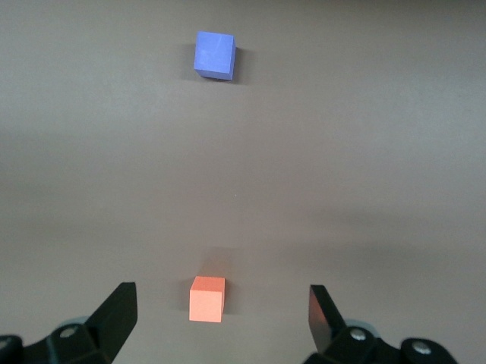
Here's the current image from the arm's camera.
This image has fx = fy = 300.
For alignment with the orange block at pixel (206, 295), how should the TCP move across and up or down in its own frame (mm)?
57mm left, then 194mm down
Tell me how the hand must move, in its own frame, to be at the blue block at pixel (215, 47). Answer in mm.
34mm left, then 243mm up, then 342mm forward
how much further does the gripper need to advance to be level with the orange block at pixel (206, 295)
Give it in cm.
36.5cm
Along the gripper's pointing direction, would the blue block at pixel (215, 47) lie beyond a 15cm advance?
yep
